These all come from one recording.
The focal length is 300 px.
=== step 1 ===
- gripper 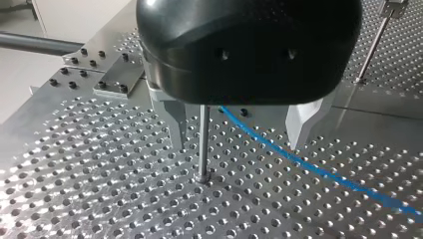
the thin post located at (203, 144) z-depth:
0.288 meters
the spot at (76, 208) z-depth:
0.292 meters
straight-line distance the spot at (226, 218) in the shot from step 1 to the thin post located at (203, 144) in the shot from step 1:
0.075 meters
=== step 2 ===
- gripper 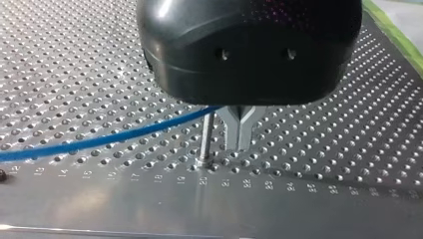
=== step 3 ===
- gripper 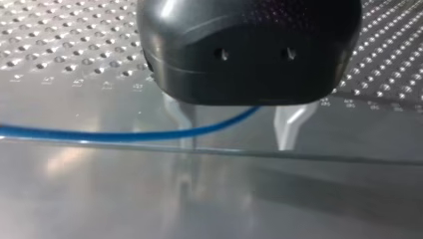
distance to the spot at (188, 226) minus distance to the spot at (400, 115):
-0.084 meters
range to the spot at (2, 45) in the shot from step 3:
0.229 meters
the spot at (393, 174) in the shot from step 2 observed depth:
0.304 meters
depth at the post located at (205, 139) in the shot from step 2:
0.266 meters
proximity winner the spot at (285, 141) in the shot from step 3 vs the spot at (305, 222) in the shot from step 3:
The spot at (305, 222) in the shot from step 3
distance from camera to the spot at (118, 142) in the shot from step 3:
0.179 meters
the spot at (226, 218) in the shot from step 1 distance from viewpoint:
0.292 meters
